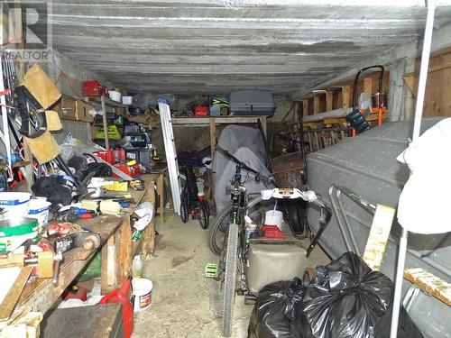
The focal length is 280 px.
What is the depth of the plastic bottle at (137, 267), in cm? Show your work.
Edges: (137, 254), (137, 277)
Real size: about 19.4 cm
Apparent size = 277 - 254 = 23 px
Distance = focal length * real size / apparent size = 280 * 19.4 / 23 = 236.2 cm
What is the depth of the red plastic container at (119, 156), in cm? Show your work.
Edges: (119, 147), (119, 163)
Real size: about 19.0 cm
Apparent size = 163 - 147 = 16 px
Distance = focal length * real size / apparent size = 280 * 19.0 / 16 = 332.5 cm
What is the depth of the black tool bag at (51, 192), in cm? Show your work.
Edges: (34, 181), (71, 199)
Real size: about 27.5 cm
Apparent size = sqrt((71 - 34)^2 + (199 - 181)^2) = 41 px
Distance = focal length * real size / apparent size = 280 * 27.5 / 41 = 187.8 cm
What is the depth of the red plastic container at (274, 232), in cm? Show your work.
Edges: (261, 231), (284, 232)
Real size: about 20.6 cm
Apparent size = sqrt((284 - 261)^2 + (232 - 231)^2) = 23 px
Distance = focal length * real size / apparent size = 280 * 20.6 / 23 = 250.8 cm
